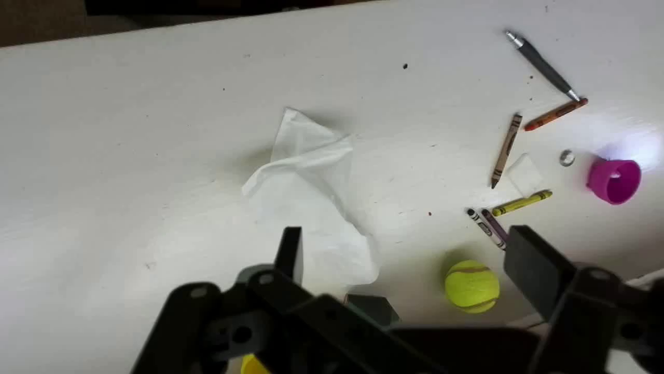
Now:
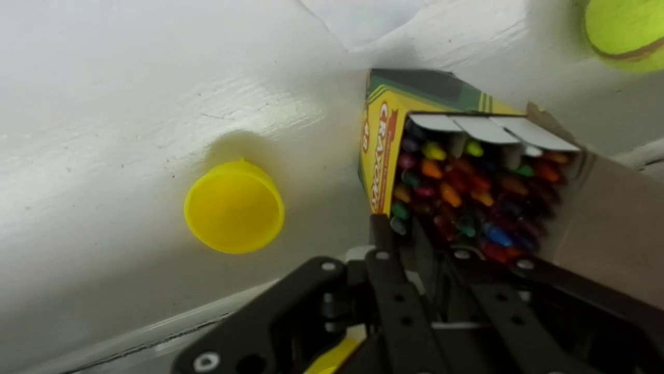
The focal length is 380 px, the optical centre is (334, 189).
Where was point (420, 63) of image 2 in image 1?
[371, 293]
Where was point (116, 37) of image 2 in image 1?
[226, 276]
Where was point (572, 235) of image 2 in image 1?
out of view
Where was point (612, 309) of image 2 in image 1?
on the gripper
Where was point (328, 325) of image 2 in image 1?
on the gripper
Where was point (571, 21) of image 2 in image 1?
[442, 279]
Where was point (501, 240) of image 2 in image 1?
out of view
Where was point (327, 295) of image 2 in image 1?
on the gripper
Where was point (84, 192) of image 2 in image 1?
hidden
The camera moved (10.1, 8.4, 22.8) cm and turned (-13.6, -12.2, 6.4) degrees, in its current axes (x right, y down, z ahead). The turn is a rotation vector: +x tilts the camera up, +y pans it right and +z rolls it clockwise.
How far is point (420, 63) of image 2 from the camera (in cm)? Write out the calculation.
In image 1: (371, 293)
Lens distortion: small
Corrected for the turn = (371, 293) rotated by (13.6, 12.2, -6.4) degrees = (460, 193)
Disparity in y = 193 - 63 = 130 px
Pixels from centre = 193 - 189 = 4 px
Depth = (focal length × move down - pixels from centre × move ahead) / disparity = (380 × 8.4 - 4 × 22.8) / 130 = (3192 - 91.2) / 130 = 3100.8 / 130 = 23.9 cm
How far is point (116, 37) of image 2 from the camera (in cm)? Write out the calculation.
In image 1: (226, 276)
Lens distortion: small
Corrected for the turn = (226, 276) rotated by (13.6, 12.2, -6.4) degrees = (316, 189)
Disparity in x = 316 - 116 = 200 px
Pixels from centre = 316 - 334 = -18 px
Depth = (focal length × move right - pixels from centre × move ahead) / disparity = (380 × 10.1 - (-18) × 22.8) / 200 = (3838 - (-410.4)) / 200 = 4248.4 / 200 = 21.2 cm
